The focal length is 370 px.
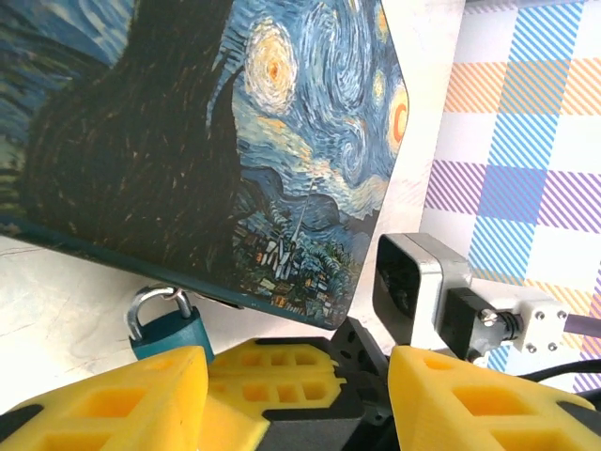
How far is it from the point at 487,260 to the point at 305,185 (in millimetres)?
588

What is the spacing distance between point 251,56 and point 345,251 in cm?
9.2

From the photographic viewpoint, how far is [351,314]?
0.403 meters

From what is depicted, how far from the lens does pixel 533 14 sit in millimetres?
599

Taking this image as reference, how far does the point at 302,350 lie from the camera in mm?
173

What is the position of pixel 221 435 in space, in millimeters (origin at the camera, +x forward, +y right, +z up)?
(135, -27, -77)

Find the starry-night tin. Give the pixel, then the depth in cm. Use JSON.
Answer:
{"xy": [188, 141], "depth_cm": 8.0}

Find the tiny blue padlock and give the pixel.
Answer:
(167, 329)

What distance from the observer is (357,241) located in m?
0.168

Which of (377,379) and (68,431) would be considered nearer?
(68,431)

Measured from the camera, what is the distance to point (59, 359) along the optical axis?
139 millimetres

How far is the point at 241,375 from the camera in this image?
15.1 centimetres

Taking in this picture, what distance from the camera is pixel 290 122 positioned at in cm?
10.8

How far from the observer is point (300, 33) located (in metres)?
0.104

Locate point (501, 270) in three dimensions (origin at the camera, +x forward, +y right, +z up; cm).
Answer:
(60.0, 33.9, -7.1)

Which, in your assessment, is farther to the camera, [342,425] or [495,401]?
[342,425]

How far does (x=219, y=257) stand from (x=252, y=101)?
4.0 centimetres

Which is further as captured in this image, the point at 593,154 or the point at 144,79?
the point at 593,154

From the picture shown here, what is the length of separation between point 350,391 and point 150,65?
135 mm
